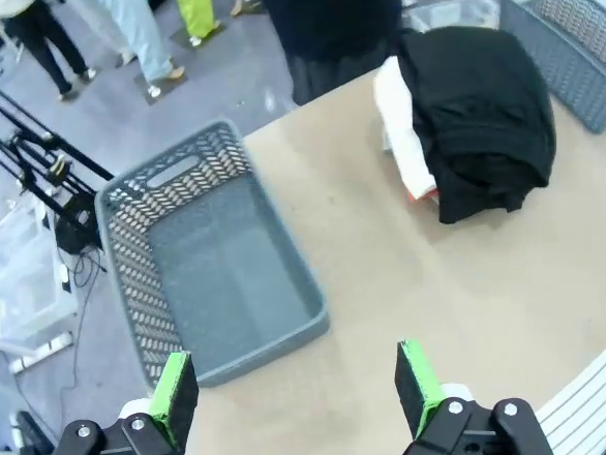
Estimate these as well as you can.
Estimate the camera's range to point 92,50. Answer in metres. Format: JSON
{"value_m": 2.564}
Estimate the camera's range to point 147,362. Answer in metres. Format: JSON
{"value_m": 0.382}
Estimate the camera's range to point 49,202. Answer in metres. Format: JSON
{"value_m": 1.197}
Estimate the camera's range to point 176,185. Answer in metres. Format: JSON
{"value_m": 0.542}
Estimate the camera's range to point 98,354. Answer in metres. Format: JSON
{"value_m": 1.451}
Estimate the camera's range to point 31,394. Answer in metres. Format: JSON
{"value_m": 1.415}
